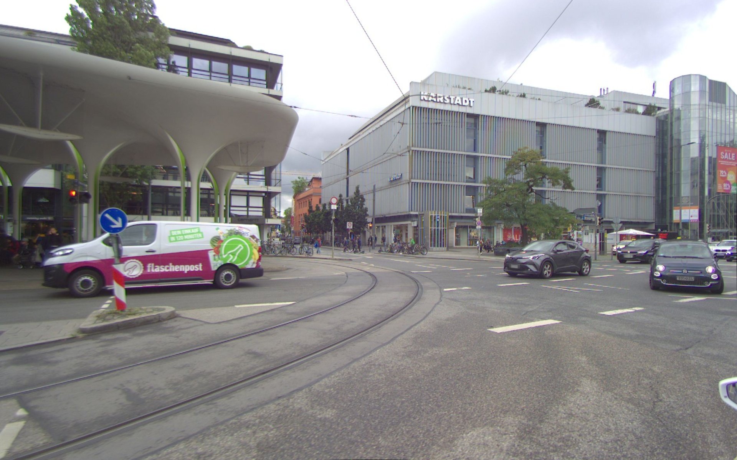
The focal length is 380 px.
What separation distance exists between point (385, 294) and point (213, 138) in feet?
38.9

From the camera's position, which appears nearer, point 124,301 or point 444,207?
point 124,301

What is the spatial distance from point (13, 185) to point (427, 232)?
116 feet

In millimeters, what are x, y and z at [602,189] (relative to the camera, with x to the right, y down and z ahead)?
(35560, -6466, 58087)

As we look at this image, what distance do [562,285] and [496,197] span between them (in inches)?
899

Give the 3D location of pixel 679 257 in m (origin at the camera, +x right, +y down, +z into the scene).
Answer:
(9.04, 0.68, 11.09)

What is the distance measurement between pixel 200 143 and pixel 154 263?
27.6 feet

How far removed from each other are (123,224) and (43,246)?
534 inches

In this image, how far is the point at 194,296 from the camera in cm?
896

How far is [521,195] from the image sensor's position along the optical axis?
3229cm

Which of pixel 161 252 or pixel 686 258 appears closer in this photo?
pixel 161 252

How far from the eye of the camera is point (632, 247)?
2541cm

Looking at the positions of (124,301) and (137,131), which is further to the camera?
(137,131)

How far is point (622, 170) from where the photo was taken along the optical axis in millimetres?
59372

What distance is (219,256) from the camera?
1074 centimetres

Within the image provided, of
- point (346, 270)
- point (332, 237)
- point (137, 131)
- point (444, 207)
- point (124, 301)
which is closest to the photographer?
point (124, 301)

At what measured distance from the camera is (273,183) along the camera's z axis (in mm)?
43399

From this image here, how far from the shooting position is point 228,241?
1092cm

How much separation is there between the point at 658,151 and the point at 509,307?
72.3 metres

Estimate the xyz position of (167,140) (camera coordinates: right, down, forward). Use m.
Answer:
(-8.82, -3.87, 16.38)

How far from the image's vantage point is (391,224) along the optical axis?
5524 centimetres

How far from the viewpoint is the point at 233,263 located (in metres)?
10.9

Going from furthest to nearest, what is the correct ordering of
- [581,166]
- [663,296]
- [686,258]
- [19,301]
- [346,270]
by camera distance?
[581,166] → [346,270] → [686,258] → [663,296] → [19,301]
